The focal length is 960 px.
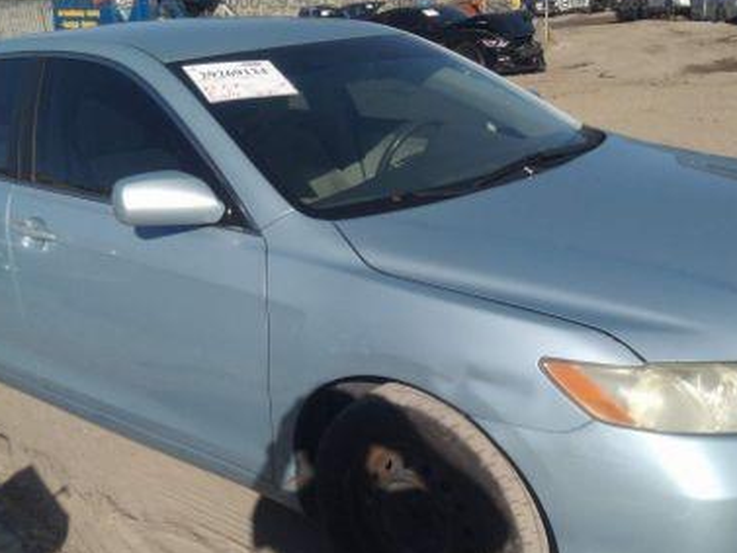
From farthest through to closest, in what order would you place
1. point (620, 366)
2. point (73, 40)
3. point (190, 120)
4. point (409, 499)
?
point (73, 40) → point (190, 120) → point (409, 499) → point (620, 366)

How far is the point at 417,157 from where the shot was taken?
10.3 ft

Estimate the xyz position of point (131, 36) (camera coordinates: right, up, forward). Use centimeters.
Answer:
(-83, 84, 346)

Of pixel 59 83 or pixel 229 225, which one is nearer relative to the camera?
pixel 229 225

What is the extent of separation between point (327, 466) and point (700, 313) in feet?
3.39

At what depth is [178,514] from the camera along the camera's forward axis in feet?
10.9

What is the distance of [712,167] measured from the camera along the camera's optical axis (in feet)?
10.9

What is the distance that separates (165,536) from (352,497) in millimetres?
932

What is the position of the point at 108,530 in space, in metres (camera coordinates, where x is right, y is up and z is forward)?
(-0.89, -0.87, 3.26)

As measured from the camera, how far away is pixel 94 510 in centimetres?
340

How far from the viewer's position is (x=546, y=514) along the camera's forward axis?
7.30 ft

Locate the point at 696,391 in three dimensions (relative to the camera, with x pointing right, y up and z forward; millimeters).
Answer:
(723, -254, 2091)

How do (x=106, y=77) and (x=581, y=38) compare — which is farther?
(x=581, y=38)

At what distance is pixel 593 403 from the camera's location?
6.91 ft

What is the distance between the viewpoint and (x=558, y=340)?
2.15m

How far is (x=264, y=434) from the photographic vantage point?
9.07 feet

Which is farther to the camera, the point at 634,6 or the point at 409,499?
the point at 634,6

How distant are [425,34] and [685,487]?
16.7m

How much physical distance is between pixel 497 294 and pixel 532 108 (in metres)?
1.69

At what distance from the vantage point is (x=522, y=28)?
1757cm

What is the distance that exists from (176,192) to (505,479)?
3.95ft

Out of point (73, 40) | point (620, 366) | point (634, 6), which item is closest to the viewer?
point (620, 366)

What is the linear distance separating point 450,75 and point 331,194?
1165mm
